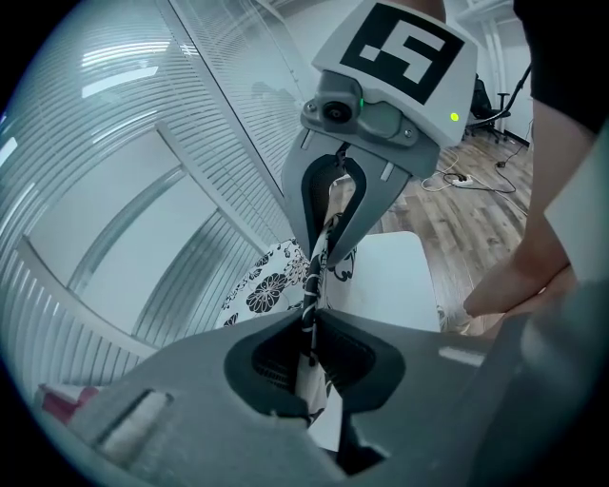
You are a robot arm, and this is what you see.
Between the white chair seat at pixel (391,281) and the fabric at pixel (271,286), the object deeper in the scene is the fabric.
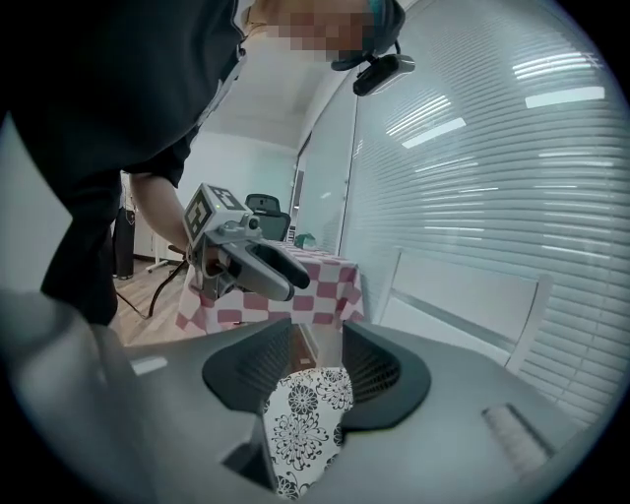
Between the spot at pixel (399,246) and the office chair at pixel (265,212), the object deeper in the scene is the office chair at pixel (265,212).
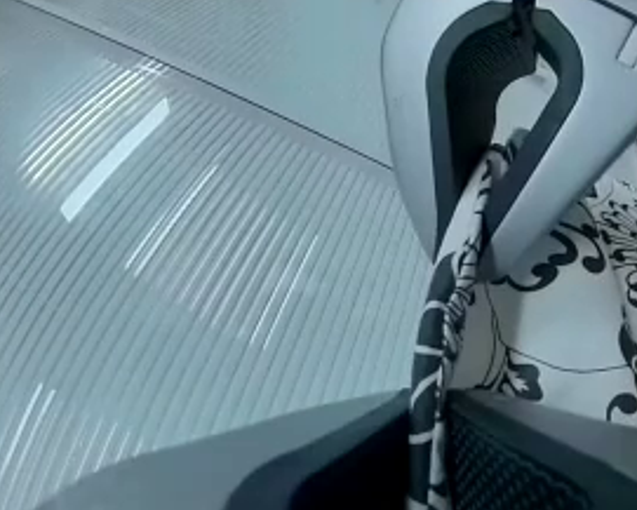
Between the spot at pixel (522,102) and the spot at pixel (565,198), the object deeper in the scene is the spot at pixel (522,102).
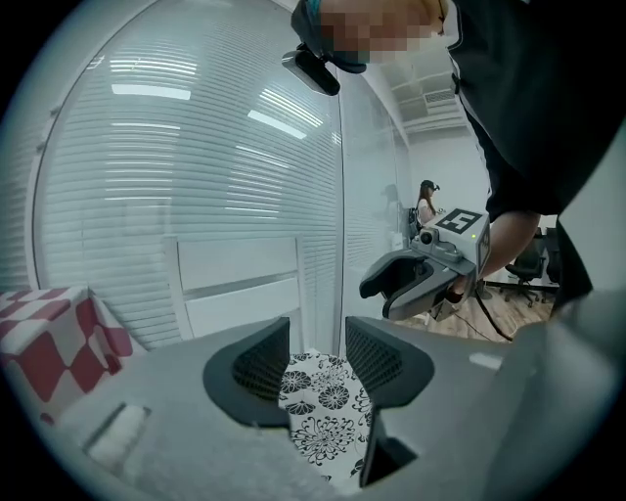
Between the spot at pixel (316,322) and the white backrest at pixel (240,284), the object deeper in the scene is the spot at pixel (316,322).
